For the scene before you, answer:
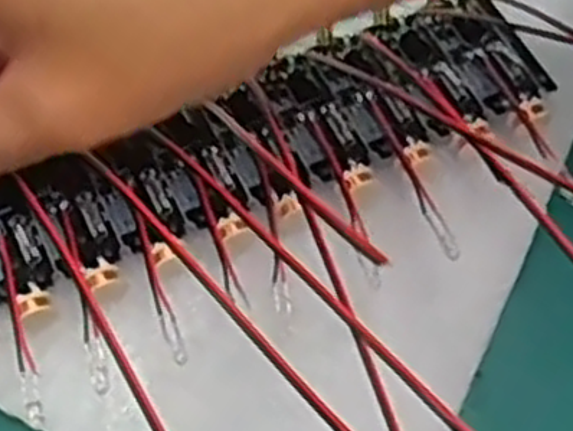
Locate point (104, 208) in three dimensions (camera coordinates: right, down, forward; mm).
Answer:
(-41, -2, 224)

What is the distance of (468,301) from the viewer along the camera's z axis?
0.747ft

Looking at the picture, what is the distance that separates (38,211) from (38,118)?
4.5 centimetres

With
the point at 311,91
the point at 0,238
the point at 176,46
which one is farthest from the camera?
the point at 311,91

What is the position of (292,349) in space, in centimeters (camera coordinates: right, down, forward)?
(0.1, 2.9, 21.8)

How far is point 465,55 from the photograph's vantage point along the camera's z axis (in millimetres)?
254

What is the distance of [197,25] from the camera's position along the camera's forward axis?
174mm

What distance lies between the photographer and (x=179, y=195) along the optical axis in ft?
0.748

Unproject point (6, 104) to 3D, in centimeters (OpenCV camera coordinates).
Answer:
(-5.3, -2.1, 18.7)

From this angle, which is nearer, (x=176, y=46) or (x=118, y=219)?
(x=176, y=46)

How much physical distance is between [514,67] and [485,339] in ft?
0.233

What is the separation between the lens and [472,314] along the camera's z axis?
22.7cm

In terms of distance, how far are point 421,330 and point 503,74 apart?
0.230ft

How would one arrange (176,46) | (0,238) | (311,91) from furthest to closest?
1. (311,91)
2. (0,238)
3. (176,46)

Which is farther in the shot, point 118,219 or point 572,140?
point 572,140

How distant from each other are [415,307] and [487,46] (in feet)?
0.239

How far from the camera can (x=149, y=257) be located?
0.711 feet

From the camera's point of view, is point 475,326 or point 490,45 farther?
point 490,45

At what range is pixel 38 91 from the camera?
7.10 inches

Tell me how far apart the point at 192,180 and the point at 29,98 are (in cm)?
5.6

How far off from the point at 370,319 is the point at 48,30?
98 mm

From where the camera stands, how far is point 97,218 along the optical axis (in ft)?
0.729

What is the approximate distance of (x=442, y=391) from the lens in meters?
0.222
